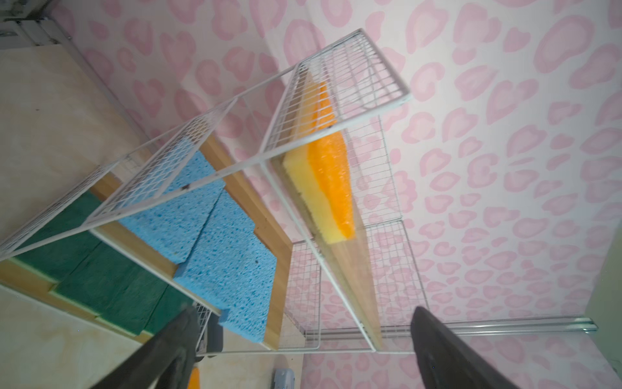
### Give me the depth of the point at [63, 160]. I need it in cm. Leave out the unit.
35.4

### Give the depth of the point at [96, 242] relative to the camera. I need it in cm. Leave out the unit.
34.3

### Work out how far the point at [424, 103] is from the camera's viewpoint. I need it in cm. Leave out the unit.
41.2

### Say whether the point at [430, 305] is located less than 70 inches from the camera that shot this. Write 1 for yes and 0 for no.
1

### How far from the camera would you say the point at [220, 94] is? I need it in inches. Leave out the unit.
17.4

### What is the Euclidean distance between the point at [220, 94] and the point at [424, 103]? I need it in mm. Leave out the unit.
401

